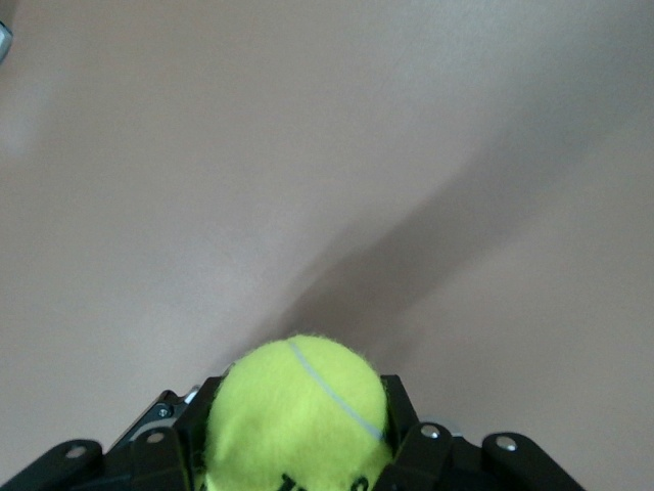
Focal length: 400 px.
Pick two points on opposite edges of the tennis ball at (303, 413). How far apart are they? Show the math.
True span ≈ 5.7 cm
Opposite edges: (209, 413), (386, 413)
Span in the image = 386 - 209 = 177 px
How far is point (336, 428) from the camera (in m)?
0.117
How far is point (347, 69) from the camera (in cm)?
35.2
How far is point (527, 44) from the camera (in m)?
0.322
